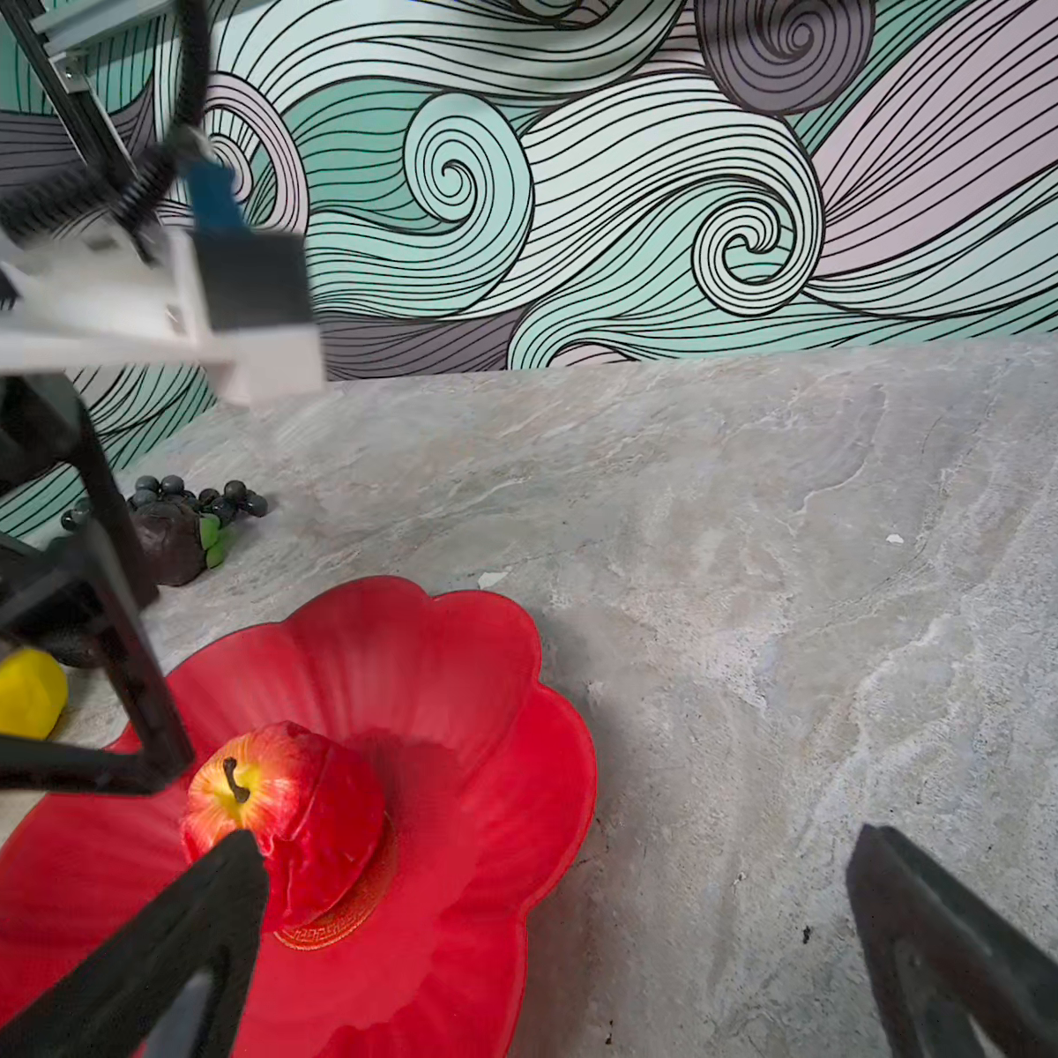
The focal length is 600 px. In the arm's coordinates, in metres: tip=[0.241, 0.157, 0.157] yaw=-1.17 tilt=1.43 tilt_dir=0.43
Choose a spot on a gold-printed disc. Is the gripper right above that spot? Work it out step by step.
Gold-printed disc: at (334, 925)
Spot straight below the gripper: below the image
Error right in the image ≈ -0.123 m
Error up in the image ≈ 0.064 m
Image right, in the arm's axes = (cos(yaw), sin(yaw)) = (cos(-1.17), sin(-1.17)) = (0.390, -0.921)
Image up, in the arm's axes = (-sin(yaw), cos(yaw)) = (0.921, 0.390)
Move = error right × image right + error up × image up = -0.123 × (0.390, -0.921) + 0.064 × (0.921, 0.390) = (0.011, 0.138) m
Target = tip + move = (0.241, 0.157) + (0.011, 0.138) = (0.252, 0.295) m
Length of the move = √(0.011² + 0.138²) = 0.138 m
Lined up (within 0.02 m)? 0.138 ≥ 0.02, so no
